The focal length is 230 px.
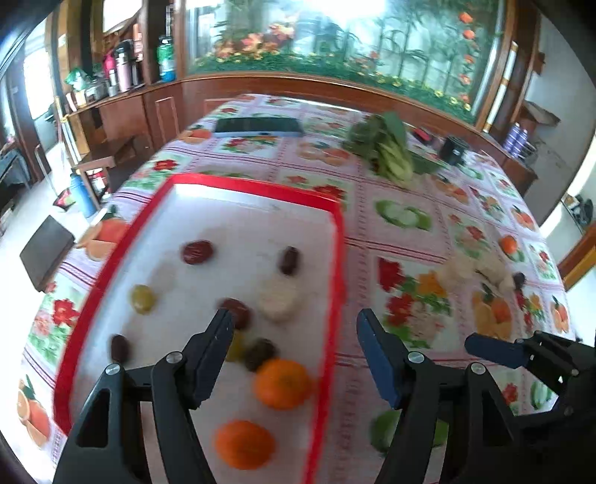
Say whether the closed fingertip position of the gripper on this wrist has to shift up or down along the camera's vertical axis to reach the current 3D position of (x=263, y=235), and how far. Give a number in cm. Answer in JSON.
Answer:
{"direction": "up", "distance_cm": 5.1}

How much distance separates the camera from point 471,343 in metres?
0.130

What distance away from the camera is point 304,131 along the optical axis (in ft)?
1.291

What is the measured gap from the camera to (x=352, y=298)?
0.196 metres

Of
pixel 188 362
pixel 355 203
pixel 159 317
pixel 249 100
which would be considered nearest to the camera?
pixel 188 362

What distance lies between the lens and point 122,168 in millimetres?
773

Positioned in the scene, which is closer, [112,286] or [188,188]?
[112,286]

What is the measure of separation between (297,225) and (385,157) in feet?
0.629

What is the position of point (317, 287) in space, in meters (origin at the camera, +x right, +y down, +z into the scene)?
(0.019, 0.031, 0.196)

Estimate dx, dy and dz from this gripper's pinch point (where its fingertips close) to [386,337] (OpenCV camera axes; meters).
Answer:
(0.039, 0.002, -0.043)

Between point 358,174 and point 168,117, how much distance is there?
129.3 centimetres

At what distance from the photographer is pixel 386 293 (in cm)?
20.1

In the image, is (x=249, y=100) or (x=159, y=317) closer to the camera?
(x=159, y=317)

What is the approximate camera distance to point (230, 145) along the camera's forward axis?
1.111 feet

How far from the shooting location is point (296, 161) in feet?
1.052

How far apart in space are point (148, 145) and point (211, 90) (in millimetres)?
512

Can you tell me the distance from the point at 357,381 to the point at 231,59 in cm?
138.2

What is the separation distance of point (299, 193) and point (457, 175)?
39.1 cm

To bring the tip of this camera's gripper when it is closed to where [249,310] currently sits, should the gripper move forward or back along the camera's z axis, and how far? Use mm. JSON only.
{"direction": "forward", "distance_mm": 35}

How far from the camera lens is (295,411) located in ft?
0.433

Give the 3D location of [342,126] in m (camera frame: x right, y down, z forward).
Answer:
(0.101, -0.268, 0.430)

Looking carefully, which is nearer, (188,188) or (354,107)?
(188,188)

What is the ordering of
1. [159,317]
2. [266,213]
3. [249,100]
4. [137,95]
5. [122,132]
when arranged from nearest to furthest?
[159,317], [266,213], [249,100], [137,95], [122,132]

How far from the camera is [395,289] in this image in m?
0.204

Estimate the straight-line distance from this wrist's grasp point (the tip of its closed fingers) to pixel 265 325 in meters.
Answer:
0.052

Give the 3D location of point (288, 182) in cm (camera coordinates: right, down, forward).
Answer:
(-0.9, -9.0, 28.7)

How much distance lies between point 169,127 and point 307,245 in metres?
1.371
